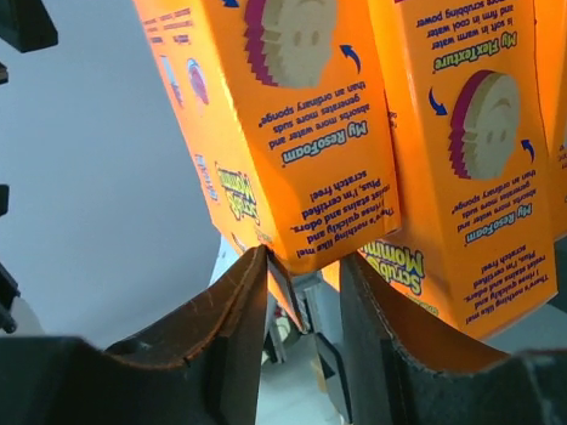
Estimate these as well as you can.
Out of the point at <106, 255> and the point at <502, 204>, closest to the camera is the point at <502, 204>.
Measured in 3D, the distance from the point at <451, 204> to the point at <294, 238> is 43 millimeters.
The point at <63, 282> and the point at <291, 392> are 2536 millimeters apart.
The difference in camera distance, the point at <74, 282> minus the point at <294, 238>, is 550 millimeters.
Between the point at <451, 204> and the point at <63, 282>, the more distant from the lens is the point at <63, 282>.
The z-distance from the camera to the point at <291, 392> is 2965 millimeters.
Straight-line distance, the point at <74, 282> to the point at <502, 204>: 653 millimeters.
